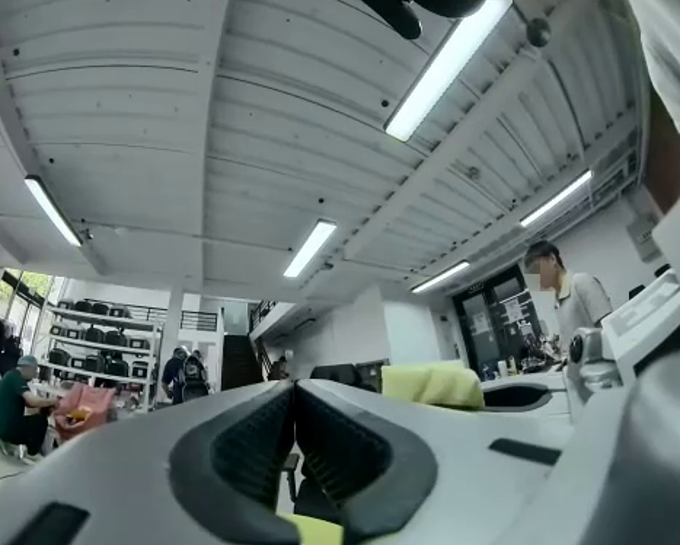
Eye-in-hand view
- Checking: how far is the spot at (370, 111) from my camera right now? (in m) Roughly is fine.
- 1.6 m, roughly.
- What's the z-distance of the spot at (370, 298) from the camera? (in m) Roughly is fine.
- The spot at (370, 298) sits about 4.5 m away.
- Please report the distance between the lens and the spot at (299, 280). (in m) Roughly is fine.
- I'd say 4.1 m.
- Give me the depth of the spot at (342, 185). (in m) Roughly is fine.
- I'd say 2.2 m.
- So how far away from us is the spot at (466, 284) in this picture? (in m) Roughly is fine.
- Depth: 5.0 m.
